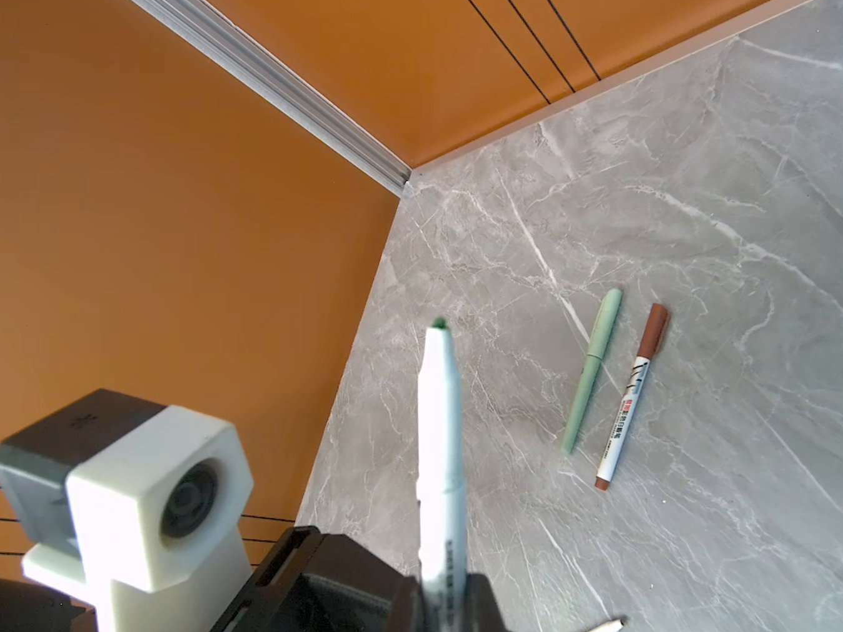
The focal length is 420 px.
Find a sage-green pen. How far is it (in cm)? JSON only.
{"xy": [592, 372], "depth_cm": 35.3}
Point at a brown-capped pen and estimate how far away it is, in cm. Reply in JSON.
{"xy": [633, 394], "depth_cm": 32.2}
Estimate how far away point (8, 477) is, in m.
0.090
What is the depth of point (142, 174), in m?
0.569
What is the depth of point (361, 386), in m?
0.642
